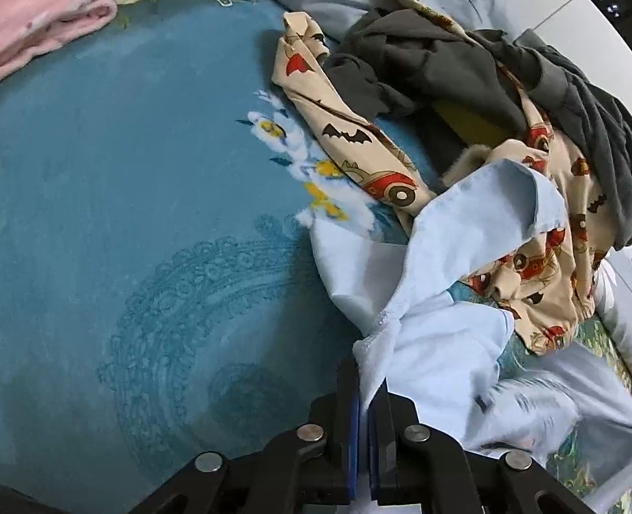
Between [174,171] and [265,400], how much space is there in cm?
17.7

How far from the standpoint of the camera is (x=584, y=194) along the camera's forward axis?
28.4 cm

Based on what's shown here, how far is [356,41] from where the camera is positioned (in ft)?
1.076

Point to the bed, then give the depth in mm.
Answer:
[86,226], 182 mm

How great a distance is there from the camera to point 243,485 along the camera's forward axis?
6.1 centimetres

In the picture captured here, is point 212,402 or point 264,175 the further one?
point 264,175

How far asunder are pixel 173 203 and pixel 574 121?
418mm

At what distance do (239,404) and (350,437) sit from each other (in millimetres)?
126

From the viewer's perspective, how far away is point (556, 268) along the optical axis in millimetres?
302

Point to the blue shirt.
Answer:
[464,237]

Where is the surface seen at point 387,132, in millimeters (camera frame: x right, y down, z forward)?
(80, -146, 356)

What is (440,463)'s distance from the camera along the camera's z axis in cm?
5.9

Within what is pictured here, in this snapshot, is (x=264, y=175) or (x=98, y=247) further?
(x=264, y=175)

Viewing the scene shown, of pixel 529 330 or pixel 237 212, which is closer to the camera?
pixel 237 212

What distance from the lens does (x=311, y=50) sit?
0.314m

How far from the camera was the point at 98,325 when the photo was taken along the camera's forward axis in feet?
0.535

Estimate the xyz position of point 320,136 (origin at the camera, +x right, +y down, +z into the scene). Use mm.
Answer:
(2, -115, 298)

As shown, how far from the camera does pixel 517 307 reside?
324mm

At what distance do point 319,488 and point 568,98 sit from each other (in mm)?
425
